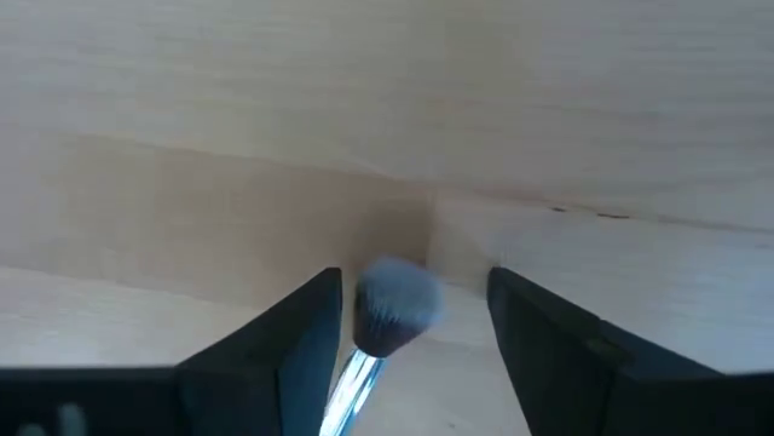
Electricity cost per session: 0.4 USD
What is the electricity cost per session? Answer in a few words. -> 0.4 USD
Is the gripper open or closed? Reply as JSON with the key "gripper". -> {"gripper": "open"}
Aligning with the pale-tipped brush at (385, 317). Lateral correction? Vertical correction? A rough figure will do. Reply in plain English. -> 0.01 meters left and 0.01 meters down to line up with the pale-tipped brush at (385, 317).
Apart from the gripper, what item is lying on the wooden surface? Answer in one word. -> Brush
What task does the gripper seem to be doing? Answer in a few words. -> Probably picking up a brush
